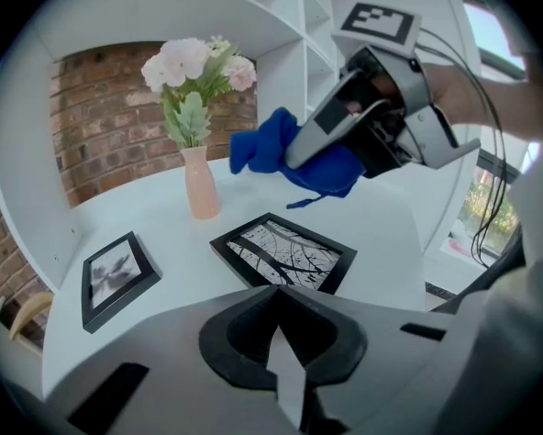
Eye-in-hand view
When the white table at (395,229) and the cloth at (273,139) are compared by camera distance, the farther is the white table.
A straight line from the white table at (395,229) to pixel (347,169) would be 19.8 centimeters long.
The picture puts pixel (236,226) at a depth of 22.9 centimeters.
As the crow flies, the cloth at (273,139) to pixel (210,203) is 18.3 centimeters.
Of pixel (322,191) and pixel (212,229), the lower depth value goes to pixel (322,191).
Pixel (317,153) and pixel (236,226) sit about 16.8 centimeters from each other.
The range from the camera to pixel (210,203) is 24.6 centimeters.
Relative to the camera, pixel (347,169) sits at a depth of 11.6 centimeters.
